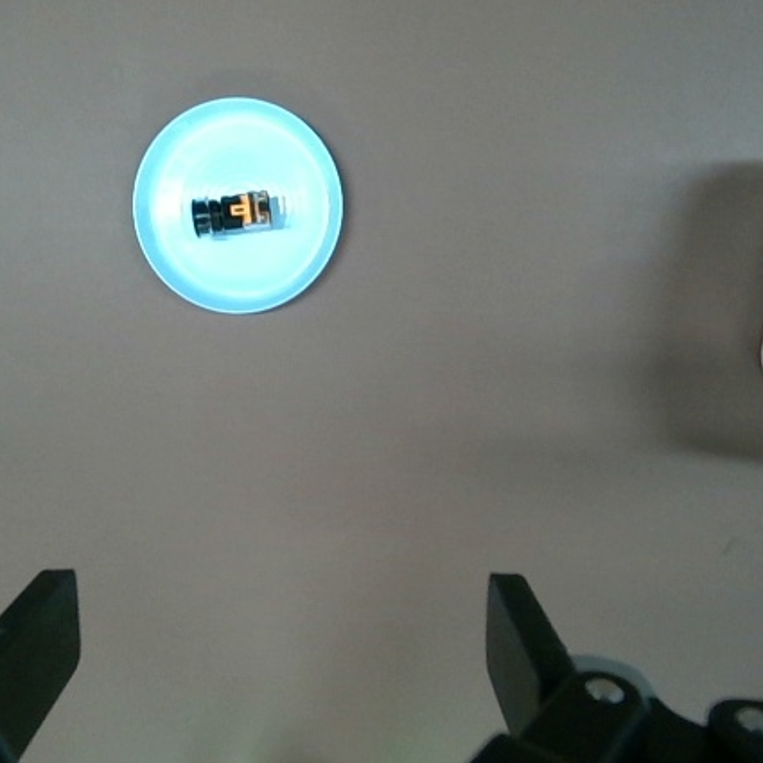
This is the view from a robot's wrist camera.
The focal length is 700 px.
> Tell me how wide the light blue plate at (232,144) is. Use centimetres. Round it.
~18 cm.
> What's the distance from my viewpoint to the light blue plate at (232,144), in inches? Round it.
~24 in.
